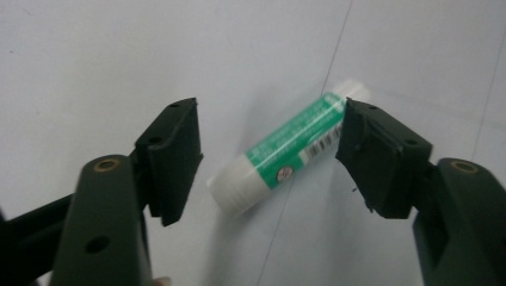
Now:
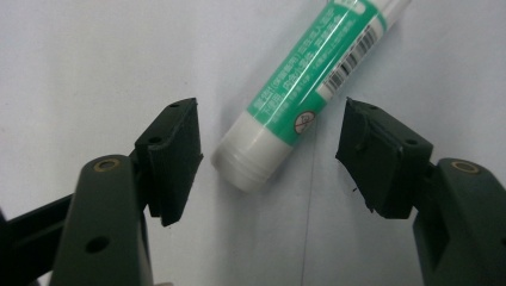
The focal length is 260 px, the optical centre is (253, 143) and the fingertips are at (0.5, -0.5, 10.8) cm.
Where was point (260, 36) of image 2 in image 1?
[268, 104]
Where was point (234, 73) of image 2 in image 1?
[242, 124]
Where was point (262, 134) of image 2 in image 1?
[252, 174]
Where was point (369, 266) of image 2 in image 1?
out of view
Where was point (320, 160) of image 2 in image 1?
[292, 201]
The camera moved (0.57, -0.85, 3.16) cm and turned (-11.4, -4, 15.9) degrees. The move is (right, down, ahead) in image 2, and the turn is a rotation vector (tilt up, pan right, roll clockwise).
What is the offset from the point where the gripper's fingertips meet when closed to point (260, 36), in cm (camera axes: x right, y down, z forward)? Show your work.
Match in image 1: (268, 104)
Lens distortion: small
Without the rotation = (268, 104) rotated by (11.4, 4, -15.9) degrees = (268, 44)
Shift in x = 268 - 260 = 8 px, too small to triangulate
Estimated depth ≈ 11.8 cm
Right of the camera = (x - centre x) * depth / focal length = (260 - 253) * 11.8 / 260 = 0.3 cm
Down from the camera = (y - centre y) * depth / focal length = (36 - 143) * 11.8 / 260 = -4.9 cm
From the fingertips = (right, down, depth) - fingertips = (0.3, -4.9, 11.8) - (0.5, -0.5, 10.8) = (-0.2, -4.4, 1.0) cm
Between the fingers? no
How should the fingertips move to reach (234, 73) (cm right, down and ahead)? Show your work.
Match in image 1: (242, 124)
Lens distortion: small
Without the rotation = (242, 124) rotated by (11.4, 4, -15.9) degrees = (248, 73)
Shift in x = 248 - 234 = 14 px
Pixels from centre = 248 - 253 = -5 px
Depth = (focal length * move right - pixels from centre * move ahead) / shift = (260 * 0.57 - (-5) * 3.16) / 14 = (148.2 - (-15.8)) / 14 = 164 / 14 = 11.7 cm
Right of the camera = (x - centre x) * depth / focal length = (234 - 253) * 11.7 / 260 = -0.9 cm
Down from the camera = (y - centre y) * depth / focal length = (73 - 143) * 11.7 / 260 = -3.1 cm
From the fingertips = (right, down, depth) - fingertips = (-0.9, -3.1, 11.7) - (0.5, -0.5, 10.8) = (-1.4, -2.6, 0.9) cm
Between the fingers? no
